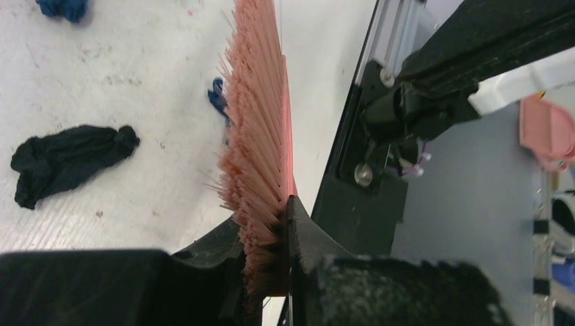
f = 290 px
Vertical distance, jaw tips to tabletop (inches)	6
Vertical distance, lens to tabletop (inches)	11
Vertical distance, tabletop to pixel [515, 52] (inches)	10
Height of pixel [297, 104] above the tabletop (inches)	0
